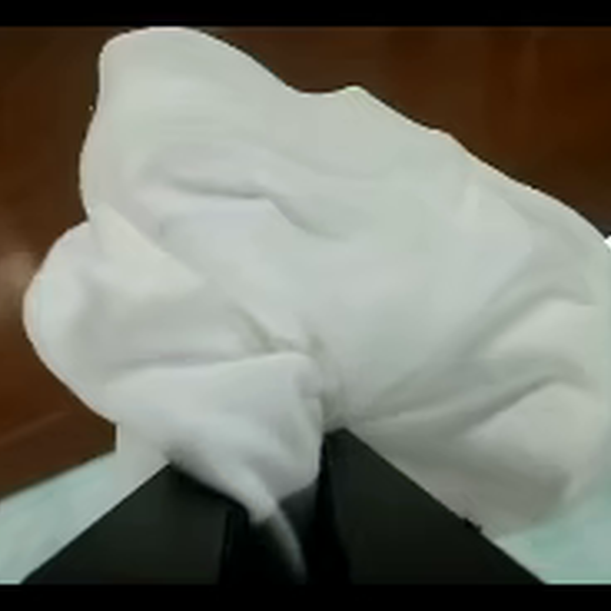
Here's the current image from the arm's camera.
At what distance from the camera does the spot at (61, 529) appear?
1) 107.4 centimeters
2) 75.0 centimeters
2
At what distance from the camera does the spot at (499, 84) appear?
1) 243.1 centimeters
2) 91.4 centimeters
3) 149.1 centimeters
2
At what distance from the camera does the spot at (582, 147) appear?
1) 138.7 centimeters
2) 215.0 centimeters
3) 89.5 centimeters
3
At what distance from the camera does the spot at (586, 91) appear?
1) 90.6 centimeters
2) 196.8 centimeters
1
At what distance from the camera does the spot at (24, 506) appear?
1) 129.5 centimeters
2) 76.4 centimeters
2
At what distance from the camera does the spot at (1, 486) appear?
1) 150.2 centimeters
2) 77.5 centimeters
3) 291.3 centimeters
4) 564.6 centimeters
2
